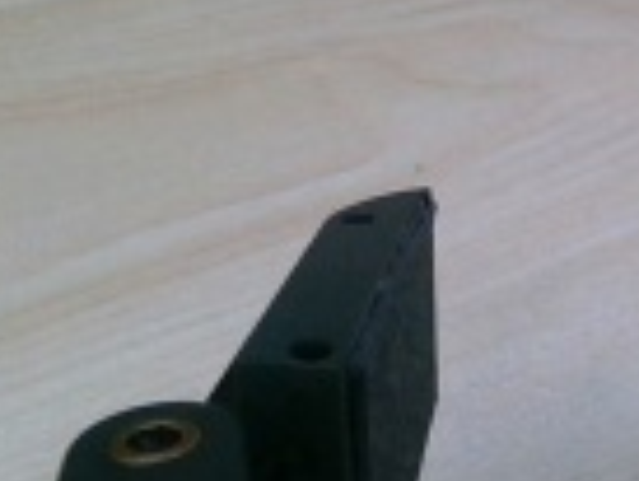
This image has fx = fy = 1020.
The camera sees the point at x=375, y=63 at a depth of 19.0 centimeters.
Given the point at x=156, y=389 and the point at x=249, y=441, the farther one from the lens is the point at x=156, y=389.
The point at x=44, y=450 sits 15.5 centimeters from the camera.
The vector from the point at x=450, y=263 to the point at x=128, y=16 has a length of 8.3 centimeters.
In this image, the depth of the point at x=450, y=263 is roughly 16.2 centimeters.
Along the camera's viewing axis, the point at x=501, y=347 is 15.2 centimeters out.
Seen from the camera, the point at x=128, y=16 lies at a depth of 20.5 centimeters.
